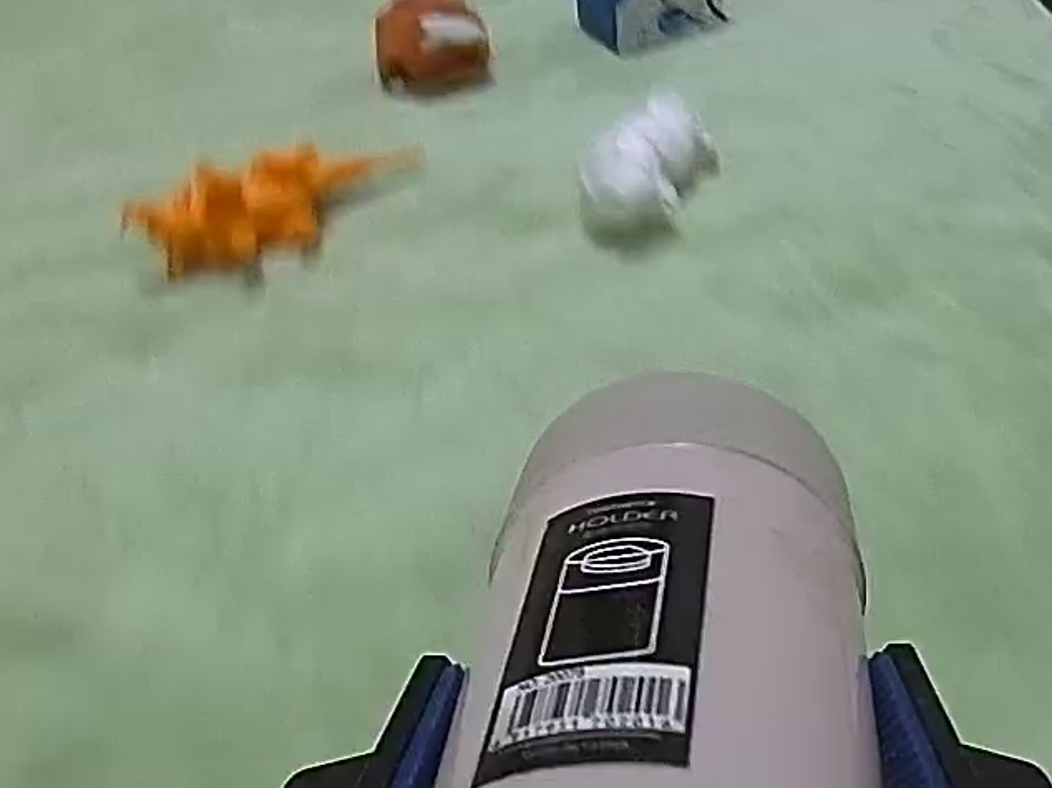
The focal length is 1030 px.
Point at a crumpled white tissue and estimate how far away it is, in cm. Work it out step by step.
Location: (646, 163)
Edge pixels: (602, 132), (679, 210)
Apparent size = √((679 − 602)² + (210 − 132)²) = 110 px
True size ≈ 4.3 cm
Depth = focal length × true size / apparent size = 1030 × 4.3 / 110 = 40.3 cm
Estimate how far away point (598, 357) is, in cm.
33.8
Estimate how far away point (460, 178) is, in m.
0.411
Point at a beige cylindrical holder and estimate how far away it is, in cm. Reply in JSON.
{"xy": [664, 732], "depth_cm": 8.3}
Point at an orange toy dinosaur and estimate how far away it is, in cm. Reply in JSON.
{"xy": [258, 204], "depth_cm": 35.8}
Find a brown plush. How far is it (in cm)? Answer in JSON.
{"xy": [432, 42], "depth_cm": 44.7}
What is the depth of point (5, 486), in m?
0.278
